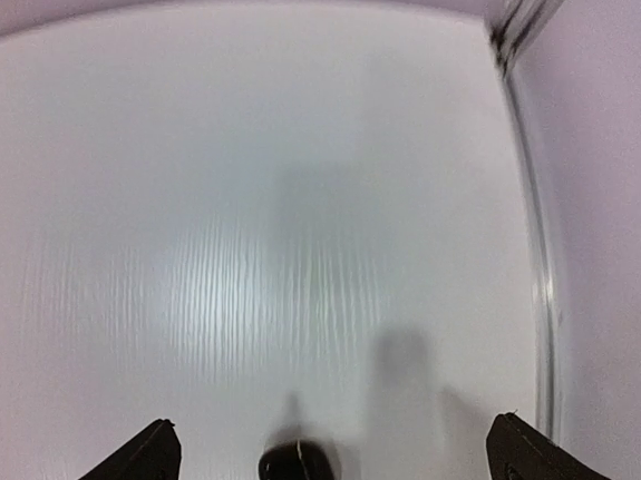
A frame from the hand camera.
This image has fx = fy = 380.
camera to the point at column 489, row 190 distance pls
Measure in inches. 10.0in
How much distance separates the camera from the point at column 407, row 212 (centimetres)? 24.6cm
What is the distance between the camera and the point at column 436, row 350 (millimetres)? 229mm
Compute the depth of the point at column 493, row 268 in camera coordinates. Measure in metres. 0.243m
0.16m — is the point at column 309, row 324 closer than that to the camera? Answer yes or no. no
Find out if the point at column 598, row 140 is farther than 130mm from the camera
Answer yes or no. yes
